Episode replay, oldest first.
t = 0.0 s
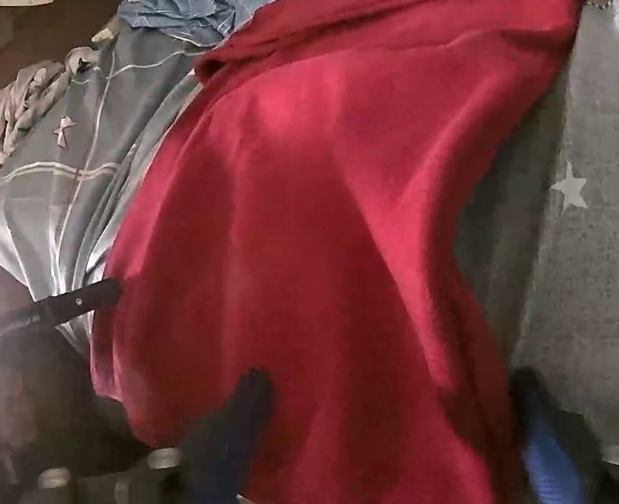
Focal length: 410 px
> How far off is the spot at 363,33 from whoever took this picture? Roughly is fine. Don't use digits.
twenty-four centimetres
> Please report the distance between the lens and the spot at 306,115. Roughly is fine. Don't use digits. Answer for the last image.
nineteen centimetres
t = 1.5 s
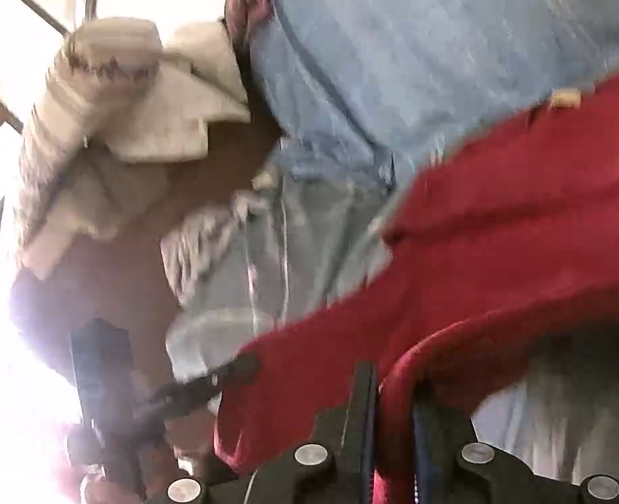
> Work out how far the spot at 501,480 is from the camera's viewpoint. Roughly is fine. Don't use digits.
six centimetres
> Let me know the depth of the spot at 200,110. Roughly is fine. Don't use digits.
eighty-two centimetres
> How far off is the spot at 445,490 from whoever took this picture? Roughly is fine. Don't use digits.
seven centimetres
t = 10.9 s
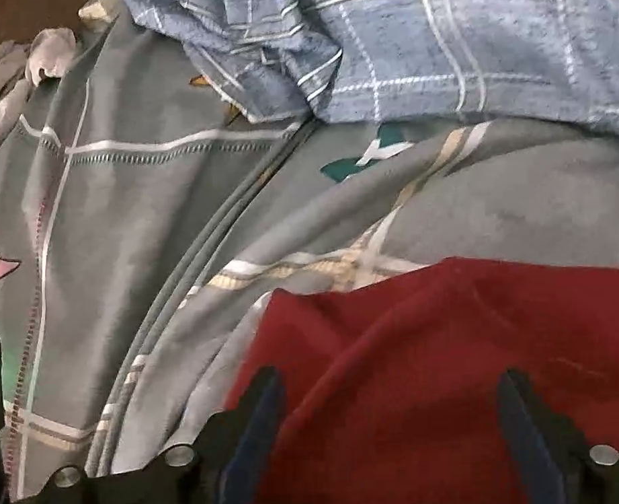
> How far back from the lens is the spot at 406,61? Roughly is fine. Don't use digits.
twenty-four centimetres
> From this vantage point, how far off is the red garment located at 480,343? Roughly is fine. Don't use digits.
thirteen centimetres
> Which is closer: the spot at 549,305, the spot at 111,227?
the spot at 549,305
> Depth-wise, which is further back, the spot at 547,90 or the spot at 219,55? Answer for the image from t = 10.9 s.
the spot at 219,55
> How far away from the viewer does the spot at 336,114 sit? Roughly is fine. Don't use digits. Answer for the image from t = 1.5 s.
seventy-two centimetres
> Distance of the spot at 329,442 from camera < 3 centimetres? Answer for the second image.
no
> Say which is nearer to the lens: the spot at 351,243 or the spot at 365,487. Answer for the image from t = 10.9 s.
the spot at 365,487
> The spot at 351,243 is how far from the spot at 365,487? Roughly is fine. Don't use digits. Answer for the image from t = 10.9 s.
twelve centimetres
